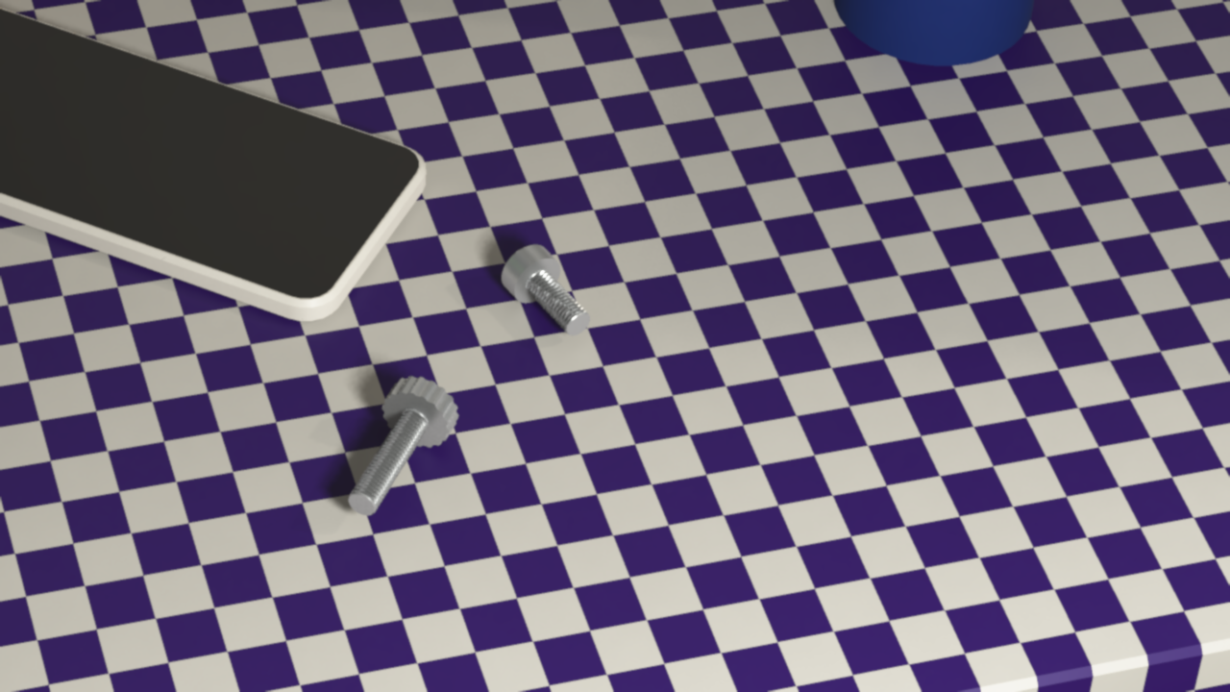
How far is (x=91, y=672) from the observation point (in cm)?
101.5

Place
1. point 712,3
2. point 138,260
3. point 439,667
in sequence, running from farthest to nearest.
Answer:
point 712,3
point 138,260
point 439,667

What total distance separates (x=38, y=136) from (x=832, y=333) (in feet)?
0.75

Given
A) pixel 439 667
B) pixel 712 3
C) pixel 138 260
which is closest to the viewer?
pixel 439 667

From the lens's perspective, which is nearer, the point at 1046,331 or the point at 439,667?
the point at 439,667

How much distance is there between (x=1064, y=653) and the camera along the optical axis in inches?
40.83

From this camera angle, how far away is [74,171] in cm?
113.3

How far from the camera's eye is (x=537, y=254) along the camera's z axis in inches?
43.69

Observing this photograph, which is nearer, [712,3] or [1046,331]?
[1046,331]

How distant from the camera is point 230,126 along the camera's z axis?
115.0 centimetres

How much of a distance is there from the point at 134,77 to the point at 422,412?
0.16m

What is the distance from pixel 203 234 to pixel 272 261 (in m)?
0.02

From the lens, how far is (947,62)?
1.20 metres

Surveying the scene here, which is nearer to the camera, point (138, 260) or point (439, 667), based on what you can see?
point (439, 667)

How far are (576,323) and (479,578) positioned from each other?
90 mm

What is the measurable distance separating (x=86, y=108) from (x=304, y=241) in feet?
0.27

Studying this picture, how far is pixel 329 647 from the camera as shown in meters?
1.02

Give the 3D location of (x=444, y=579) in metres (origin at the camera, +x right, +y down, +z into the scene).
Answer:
(-0.044, 0.060, 1.044)

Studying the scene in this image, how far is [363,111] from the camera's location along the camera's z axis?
1170mm

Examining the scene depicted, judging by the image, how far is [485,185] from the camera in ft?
3.78

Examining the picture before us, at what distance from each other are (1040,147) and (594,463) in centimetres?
18.5

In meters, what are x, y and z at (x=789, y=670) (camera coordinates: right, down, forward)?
(0.044, 0.082, 1.028)

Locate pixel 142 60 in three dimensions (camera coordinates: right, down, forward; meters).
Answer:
(-0.136, -0.082, 1.169)
